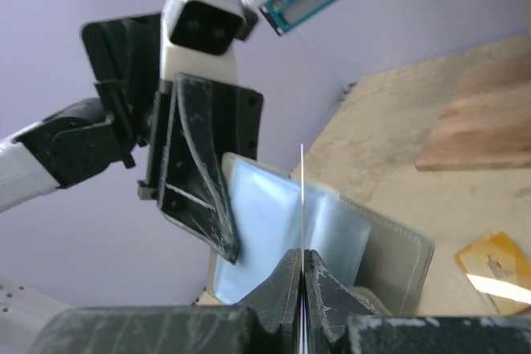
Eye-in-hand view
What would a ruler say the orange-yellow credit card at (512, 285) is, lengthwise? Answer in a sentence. The longest measurement of the orange-yellow credit card at (512, 285) is around 9.1 cm.
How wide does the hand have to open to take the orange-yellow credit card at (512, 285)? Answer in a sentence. Width-wise, the orange-yellow credit card at (512, 285) comes in at 5.6 cm.
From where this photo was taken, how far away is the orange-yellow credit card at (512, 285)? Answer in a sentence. The camera's distance to the orange-yellow credit card at (512, 285) comes out to 33.4 cm.
